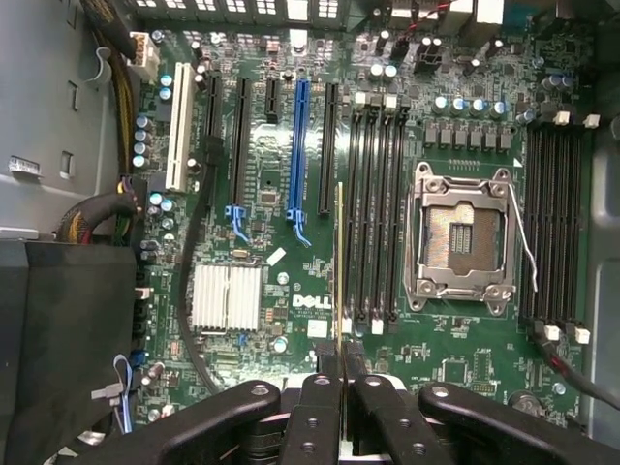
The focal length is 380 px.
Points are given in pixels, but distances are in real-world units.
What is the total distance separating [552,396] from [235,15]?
13.54 inches

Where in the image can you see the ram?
(339, 263)

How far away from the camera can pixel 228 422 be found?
0.089 m

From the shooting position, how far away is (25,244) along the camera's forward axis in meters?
0.149

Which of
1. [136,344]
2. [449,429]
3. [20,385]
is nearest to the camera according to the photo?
[449,429]

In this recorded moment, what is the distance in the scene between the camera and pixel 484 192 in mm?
263

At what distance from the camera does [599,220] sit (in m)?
0.261

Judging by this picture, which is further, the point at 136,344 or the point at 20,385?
the point at 136,344

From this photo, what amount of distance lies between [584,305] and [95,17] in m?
0.355

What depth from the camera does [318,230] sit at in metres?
0.265

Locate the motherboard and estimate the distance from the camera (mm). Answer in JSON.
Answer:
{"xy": [282, 174], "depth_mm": 267}

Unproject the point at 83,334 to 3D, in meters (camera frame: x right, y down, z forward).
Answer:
(-0.112, 0.048, 0.187)

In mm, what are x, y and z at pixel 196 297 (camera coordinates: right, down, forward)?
(-75, 41, 255)

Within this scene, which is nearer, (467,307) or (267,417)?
(267,417)

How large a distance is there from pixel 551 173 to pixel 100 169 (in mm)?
303

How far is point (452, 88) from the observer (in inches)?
10.59

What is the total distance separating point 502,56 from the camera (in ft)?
0.887

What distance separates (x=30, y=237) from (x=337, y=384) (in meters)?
0.162

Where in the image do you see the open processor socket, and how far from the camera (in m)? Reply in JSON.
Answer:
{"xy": [464, 237], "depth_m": 0.263}

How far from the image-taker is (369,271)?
261 mm
